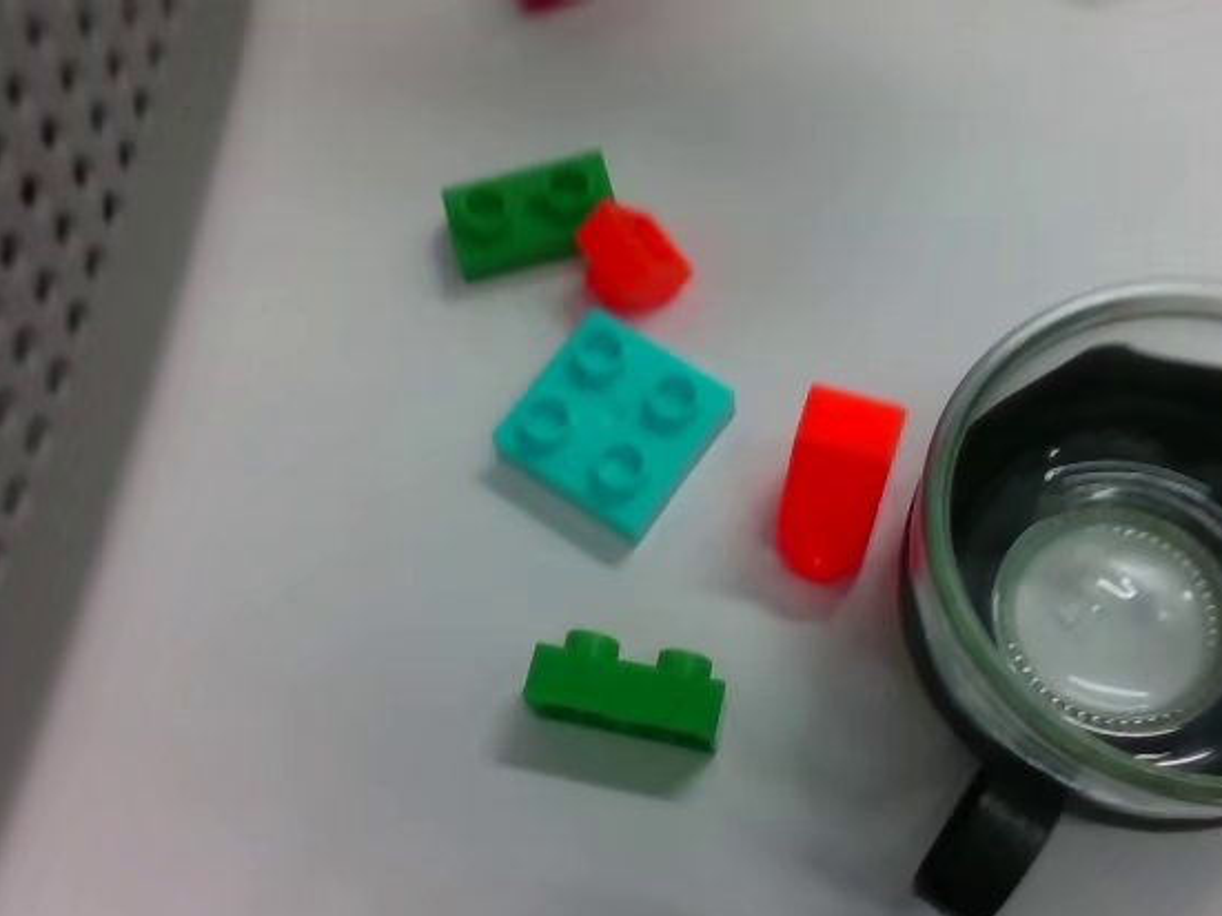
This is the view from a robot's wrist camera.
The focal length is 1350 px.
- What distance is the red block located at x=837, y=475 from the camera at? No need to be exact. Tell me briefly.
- The depth of the red block located at x=837, y=475 is 8 in.
